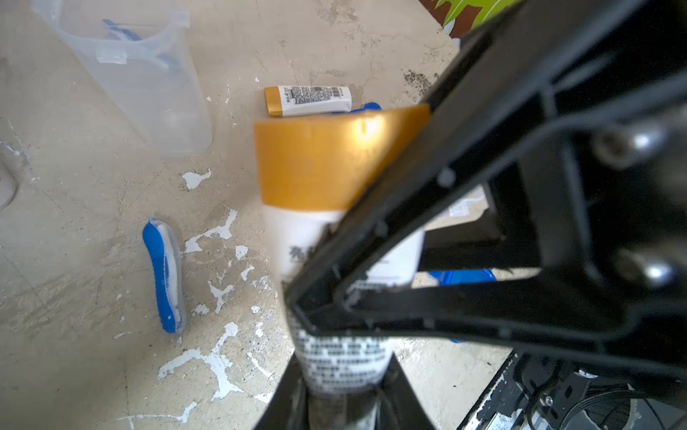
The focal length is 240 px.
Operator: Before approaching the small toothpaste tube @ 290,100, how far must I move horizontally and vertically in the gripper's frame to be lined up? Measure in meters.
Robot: It's 0.068 m left and 0.067 m up.
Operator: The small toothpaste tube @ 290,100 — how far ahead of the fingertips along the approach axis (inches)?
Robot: 11.2 in more.
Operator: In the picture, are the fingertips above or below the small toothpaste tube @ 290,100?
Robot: In the picture, the fingertips are below the small toothpaste tube @ 290,100.
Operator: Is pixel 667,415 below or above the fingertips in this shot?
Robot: Pixel 667,415 appears below the fingertips in the shot.
